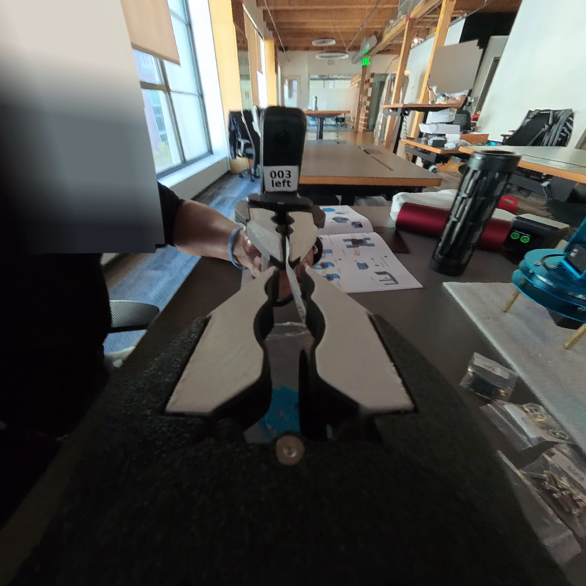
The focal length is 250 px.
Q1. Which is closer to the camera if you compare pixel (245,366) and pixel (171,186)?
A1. pixel (245,366)

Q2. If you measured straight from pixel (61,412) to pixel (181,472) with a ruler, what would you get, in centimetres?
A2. 38.5

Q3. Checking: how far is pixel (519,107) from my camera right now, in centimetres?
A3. 472.4

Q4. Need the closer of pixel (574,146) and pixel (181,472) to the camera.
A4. pixel (181,472)

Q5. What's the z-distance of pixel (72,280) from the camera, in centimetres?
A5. 30.4

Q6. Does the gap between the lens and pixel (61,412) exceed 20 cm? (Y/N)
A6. Y.

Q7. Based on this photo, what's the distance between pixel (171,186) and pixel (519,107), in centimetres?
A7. 649.8

